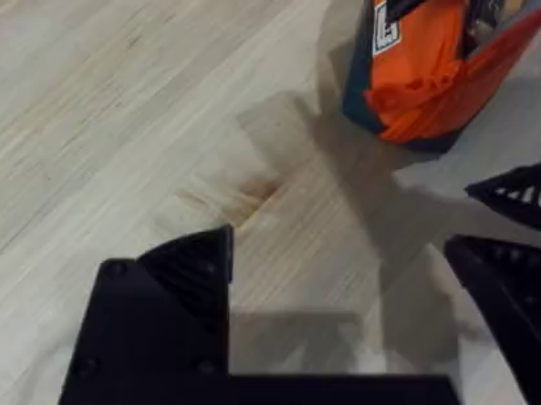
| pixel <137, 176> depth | 11.7 inches |
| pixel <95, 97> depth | 12.3 inches |
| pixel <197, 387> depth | 4.3 inches |
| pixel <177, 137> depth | 12.2 inches |
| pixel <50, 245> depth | 10.9 inches |
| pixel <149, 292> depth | 5.8 inches |
